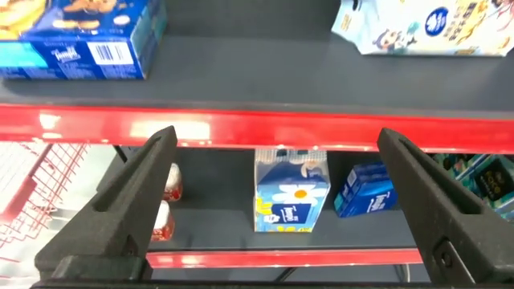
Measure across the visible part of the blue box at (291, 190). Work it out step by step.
Real span ≈ 13.7 cm
Opposite edges: (255, 190), (328, 190)
Span in the image = 328 - 255 = 73 px
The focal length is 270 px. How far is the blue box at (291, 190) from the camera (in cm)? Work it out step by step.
Distance = focal length · real span / span in the image = 270 · 13.7 / 73 = 50.7 cm
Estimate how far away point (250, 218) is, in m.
0.653
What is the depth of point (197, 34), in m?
0.378
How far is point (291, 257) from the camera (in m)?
0.609
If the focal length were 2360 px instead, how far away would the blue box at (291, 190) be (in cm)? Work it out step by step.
Distance = focal length · real span / span in the image = 2360 · 13.7 / 73 = 442.9 cm
